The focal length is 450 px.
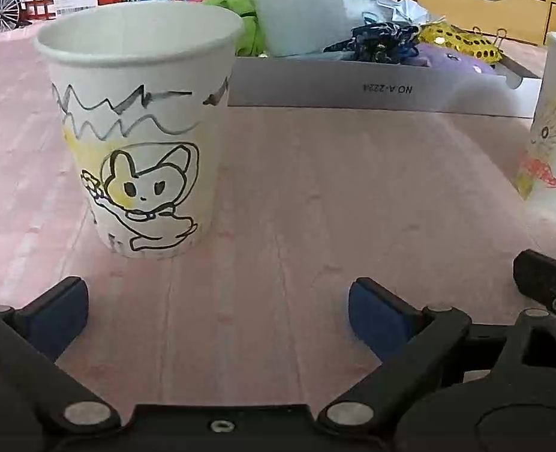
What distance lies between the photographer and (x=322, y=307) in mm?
167

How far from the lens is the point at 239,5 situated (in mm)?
319

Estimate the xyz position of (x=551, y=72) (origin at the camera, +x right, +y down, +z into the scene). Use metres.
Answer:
(0.148, -0.074, 0.195)

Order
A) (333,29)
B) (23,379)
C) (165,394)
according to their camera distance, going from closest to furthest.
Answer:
(23,379) < (165,394) < (333,29)

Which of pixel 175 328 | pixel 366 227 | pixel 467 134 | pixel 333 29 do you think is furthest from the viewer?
pixel 333 29

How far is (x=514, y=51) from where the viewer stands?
0.511 meters

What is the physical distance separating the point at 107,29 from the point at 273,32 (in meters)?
0.183

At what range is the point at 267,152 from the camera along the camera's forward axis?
0.815 ft

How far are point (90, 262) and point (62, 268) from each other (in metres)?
0.012

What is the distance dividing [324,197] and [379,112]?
0.115m

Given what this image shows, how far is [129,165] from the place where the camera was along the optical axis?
14.5 centimetres

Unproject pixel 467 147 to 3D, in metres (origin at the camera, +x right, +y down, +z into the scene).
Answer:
(0.126, -0.048, 0.274)

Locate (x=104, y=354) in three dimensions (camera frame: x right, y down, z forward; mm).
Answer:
(-57, 45, 140)

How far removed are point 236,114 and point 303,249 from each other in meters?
0.127

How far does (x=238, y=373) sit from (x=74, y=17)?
0.487ft

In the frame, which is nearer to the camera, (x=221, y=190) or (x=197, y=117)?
(x=197, y=117)

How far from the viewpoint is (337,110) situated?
29.7cm

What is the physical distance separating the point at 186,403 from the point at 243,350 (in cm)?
2.8

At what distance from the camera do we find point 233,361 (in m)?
0.145

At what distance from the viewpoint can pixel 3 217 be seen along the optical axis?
0.608 feet

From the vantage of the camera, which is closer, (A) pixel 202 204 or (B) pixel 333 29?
(A) pixel 202 204

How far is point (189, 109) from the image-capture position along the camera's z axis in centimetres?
13.9

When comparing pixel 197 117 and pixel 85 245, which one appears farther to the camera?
pixel 85 245
